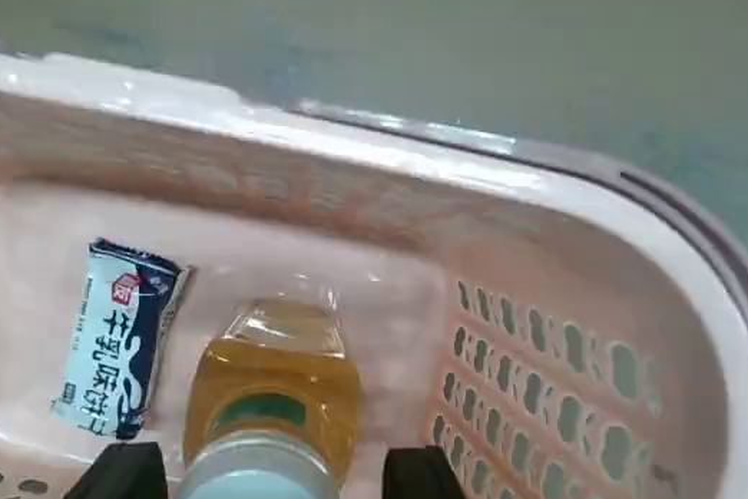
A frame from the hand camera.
Would you say the packet near (121, 339) is wider than 2 centimetres?
Answer: Yep
What depth would a depth sensor at the camera report for the packet near (121, 339)?
Answer: 25.7 centimetres
how long is the packet near (121, 339) actually, not in the image
Answer: 8.9 centimetres
